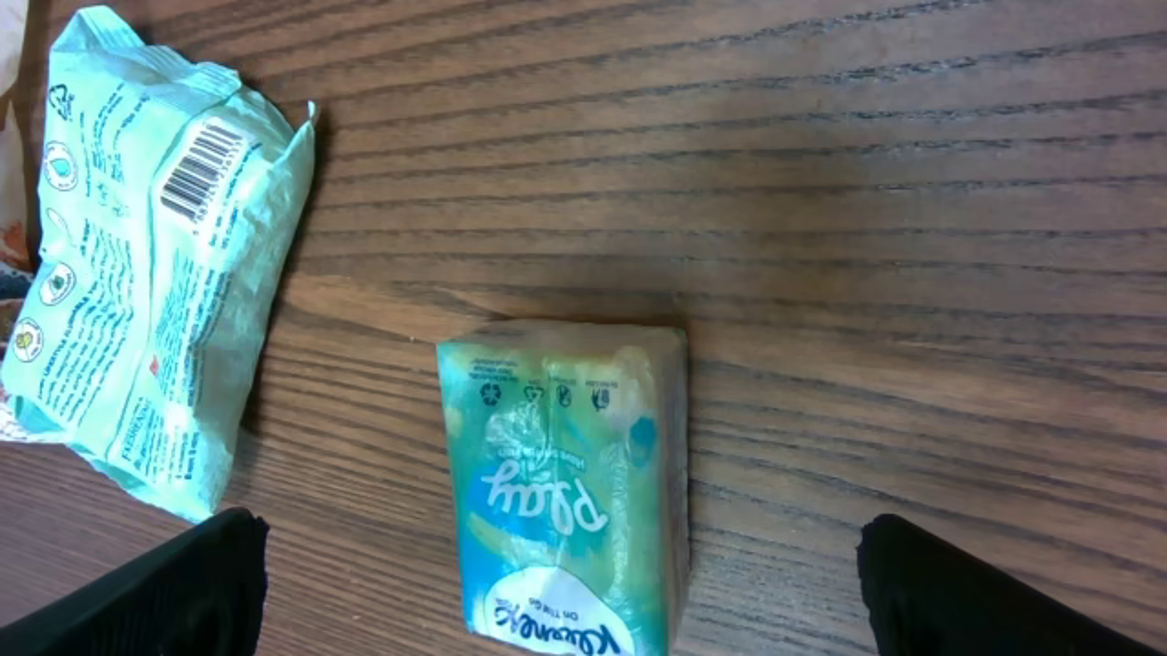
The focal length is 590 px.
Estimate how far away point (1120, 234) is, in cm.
10.7
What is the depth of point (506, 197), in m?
0.14
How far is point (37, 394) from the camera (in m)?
0.17
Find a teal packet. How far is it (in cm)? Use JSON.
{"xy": [175, 172], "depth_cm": 14.2}
